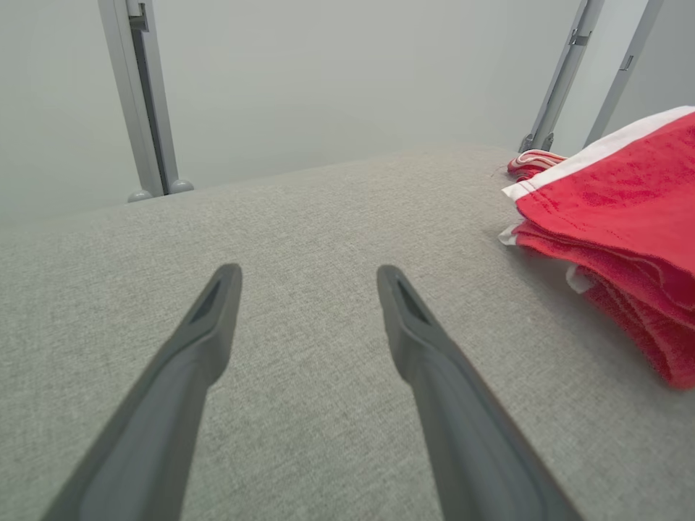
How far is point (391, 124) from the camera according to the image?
2.570 feet

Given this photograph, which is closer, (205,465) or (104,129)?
(205,465)

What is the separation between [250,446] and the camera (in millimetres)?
134

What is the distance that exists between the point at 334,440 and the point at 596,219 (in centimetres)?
19.7

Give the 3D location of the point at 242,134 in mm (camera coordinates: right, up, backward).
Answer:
(-185, 222, -607)

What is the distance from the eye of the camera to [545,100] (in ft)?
3.493

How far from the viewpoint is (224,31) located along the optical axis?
504 millimetres

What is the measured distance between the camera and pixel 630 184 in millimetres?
229

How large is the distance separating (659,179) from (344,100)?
0.565 metres

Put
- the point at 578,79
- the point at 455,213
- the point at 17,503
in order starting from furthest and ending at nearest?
the point at 578,79, the point at 455,213, the point at 17,503

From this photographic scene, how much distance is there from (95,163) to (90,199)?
58mm

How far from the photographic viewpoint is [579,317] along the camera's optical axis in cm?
21.7

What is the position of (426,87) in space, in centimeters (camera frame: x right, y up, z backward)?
(17.4, 38.3, -78.4)

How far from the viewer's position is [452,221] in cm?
29.3

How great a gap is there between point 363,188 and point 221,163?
1.238 ft

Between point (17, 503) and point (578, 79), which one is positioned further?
point (578, 79)

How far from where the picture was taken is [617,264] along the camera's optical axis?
194 millimetres

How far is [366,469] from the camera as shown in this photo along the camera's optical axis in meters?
0.134

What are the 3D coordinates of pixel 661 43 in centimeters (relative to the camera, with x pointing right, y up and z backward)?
(99.1, 68.4, -111.5)

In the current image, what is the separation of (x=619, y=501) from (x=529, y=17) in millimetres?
1031

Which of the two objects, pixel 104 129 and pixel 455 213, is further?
pixel 104 129

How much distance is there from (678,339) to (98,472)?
0.770ft

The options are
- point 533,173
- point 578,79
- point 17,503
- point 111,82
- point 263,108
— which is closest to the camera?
point 17,503
